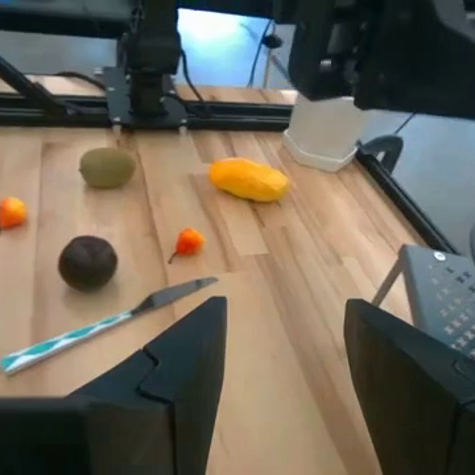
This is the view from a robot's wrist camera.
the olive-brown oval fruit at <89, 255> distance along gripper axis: 30.1 cm
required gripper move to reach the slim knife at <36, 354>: Left: 20.6 cm, down: 17.3 cm, forward: 22.4 cm
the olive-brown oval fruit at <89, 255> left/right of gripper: Left
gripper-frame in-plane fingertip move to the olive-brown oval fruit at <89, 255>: Left: 17.7 cm, down: 10.9 cm
